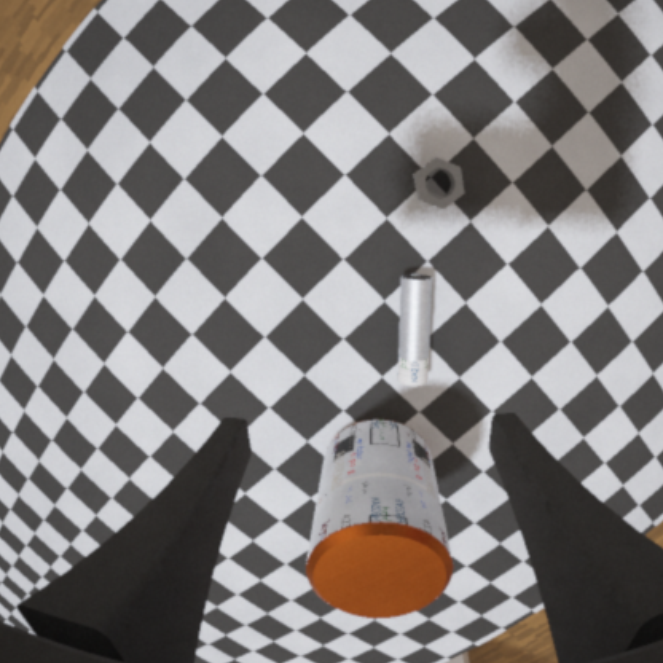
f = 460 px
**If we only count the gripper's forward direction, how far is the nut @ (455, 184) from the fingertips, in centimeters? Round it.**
I'd say 15 centimeters.

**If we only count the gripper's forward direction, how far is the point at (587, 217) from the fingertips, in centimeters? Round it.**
I'd say 17 centimeters.

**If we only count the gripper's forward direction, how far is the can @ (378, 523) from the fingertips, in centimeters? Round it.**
I'd say 6 centimeters.

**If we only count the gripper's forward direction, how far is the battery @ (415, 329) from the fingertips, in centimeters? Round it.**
I'd say 15 centimeters.

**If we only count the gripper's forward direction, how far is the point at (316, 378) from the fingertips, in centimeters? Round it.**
I'd say 17 centimeters.

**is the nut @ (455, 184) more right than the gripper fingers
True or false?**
true

